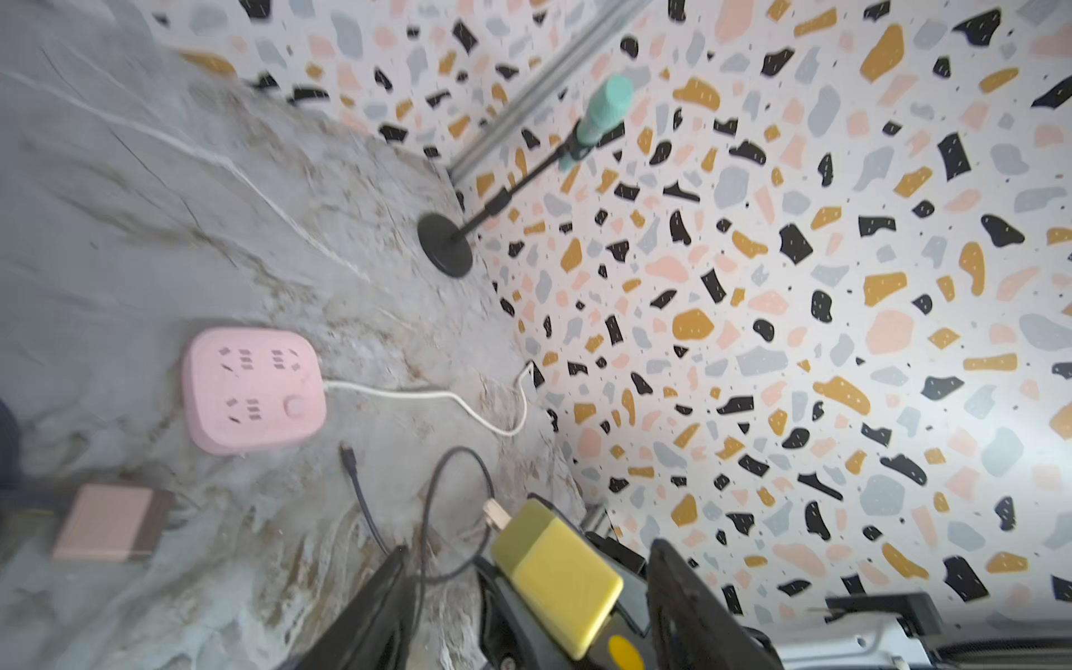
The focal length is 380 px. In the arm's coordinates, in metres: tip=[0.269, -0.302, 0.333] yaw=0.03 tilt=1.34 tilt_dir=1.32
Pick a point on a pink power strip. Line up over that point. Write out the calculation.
Pink power strip: pixel (254, 403)
Spot straight below the gripper: (160, 656)
Offset right in the image ~ -0.028 m, after correcting for the viewing angle (in raw pixels, the point is right of the landing spot)
Offset up in the image ~ 0.155 m
Image right, in the arm's axes = (cos(yaw), sin(yaw)) = (cos(0.03), sin(0.03)) = (1.000, 0.030)
Image up, in the arm's axes = (-sin(yaw), cos(yaw)) = (-0.030, 1.000)
Move = offset right * image right + offset up * image up = -0.028 * (1.000, 0.030) + 0.155 * (-0.030, 1.000) = (-0.033, 0.154) m
Goal = tip + move = (0.269, -0.302) + (-0.033, 0.154) = (0.236, -0.148) m
Length of the move = sqrt((-0.033)**2 + 0.154**2) = 0.157 m
Lined up to begin with (within 0.02 m)? 0.157 >= 0.02, so no
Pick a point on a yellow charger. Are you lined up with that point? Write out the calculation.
Yellow charger: pixel (553, 566)
Spot straight below the gripper: (160, 656)
Offset right in the image ~ 0.037 m
Offset up in the image ~ 0.010 m
Image right, in the arm's axes = (cos(yaw), sin(yaw)) = (cos(0.03), sin(0.03)) = (1.000, 0.030)
Image up, in the arm's axes = (-sin(yaw), cos(yaw)) = (-0.030, 1.000)
Move = offset right * image right + offset up * image up = 0.037 * (1.000, 0.030) + 0.010 * (-0.030, 1.000) = (0.037, 0.011) m
Goal = tip + move = (0.269, -0.302) + (0.037, 0.011) = (0.306, -0.291) m
Length of the move = sqrt(0.037**2 + 0.011**2) = 0.039 m
Lined up (within 0.02 m)? 0.039 >= 0.02, so no
